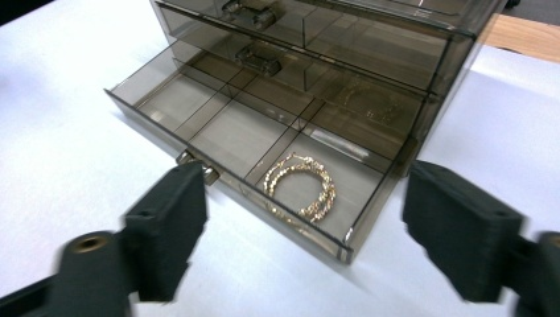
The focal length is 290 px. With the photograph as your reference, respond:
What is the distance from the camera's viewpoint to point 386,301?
0.15 metres

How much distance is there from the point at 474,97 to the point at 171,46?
0.26m

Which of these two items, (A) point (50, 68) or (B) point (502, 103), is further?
(A) point (50, 68)

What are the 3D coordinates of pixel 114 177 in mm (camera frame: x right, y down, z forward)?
(-126, 14, 218)

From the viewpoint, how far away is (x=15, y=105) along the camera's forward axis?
0.931 feet

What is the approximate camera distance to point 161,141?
23.4cm

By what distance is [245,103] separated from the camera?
0.791 feet

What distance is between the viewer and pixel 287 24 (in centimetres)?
16.2

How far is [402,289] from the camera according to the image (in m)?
0.15

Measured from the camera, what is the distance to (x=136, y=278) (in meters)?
0.07

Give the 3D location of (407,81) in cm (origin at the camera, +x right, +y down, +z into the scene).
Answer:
(6.3, -3.8, 14.0)

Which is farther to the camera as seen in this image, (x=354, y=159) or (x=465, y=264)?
(x=354, y=159)

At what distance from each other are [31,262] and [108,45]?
0.25m

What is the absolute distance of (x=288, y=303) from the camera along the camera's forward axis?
156mm

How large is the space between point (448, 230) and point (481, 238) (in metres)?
0.01

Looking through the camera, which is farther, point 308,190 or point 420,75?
point 308,190

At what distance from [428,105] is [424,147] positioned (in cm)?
7.3

